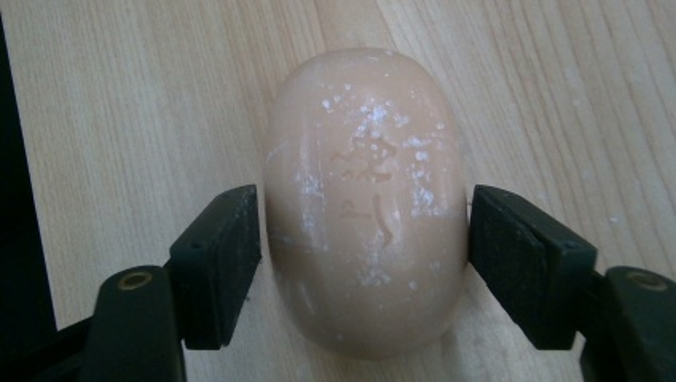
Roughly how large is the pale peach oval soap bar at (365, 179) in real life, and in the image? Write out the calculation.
True size ≈ 7.8 cm
Opposite edges: (365, 50), (365, 357)
Size in pixels = 357 − 50 = 307 px
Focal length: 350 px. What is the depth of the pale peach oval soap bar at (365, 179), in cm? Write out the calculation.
Distance from the camera = focal length × true size ÷ size in pixels = 350 × 7.8 ÷ 307 = 8.9 cm
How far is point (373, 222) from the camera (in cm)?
8.8
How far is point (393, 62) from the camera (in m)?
0.090
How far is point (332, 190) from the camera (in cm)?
9.0
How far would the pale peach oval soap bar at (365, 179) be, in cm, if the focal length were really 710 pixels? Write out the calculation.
Distance from the camera = focal length × true size ÷ size in pixels = 710 × 7.8 ÷ 307 = 18.0 cm
